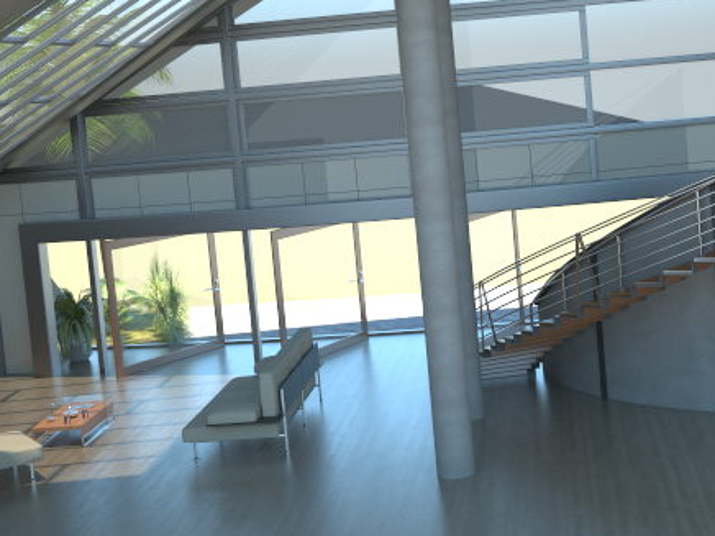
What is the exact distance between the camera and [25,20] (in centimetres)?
1416

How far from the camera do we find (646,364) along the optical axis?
16328 mm

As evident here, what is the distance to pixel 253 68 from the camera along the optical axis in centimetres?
2049

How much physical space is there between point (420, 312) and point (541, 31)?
598cm

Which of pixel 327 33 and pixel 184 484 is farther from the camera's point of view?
pixel 327 33

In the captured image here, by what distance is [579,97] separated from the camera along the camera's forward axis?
1995 cm

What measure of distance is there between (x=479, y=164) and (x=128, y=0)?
6005 millimetres

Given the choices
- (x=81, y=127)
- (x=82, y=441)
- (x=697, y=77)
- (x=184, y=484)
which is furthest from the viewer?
(x=81, y=127)

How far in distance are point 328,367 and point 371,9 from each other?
16.5 feet

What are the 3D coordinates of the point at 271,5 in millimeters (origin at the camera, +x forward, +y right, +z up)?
(20292, -1201, 3671)

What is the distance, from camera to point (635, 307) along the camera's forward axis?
16.3m

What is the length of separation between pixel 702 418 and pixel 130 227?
9.06 meters

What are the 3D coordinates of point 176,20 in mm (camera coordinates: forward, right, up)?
(19097, -2369, 3248)

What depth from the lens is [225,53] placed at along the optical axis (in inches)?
806

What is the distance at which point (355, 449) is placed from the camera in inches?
622

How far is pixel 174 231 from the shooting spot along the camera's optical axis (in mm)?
20803

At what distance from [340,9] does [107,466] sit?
291 inches

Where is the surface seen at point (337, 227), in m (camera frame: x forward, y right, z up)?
(21.66, -0.30, 0.61)

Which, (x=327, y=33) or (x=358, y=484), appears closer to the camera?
(x=358, y=484)

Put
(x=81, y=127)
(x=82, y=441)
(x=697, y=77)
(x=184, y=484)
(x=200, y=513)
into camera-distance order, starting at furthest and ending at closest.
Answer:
(x=81, y=127)
(x=697, y=77)
(x=82, y=441)
(x=184, y=484)
(x=200, y=513)

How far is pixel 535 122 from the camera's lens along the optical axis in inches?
789

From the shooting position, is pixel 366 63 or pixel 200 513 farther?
pixel 366 63

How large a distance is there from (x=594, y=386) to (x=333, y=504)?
4510 millimetres
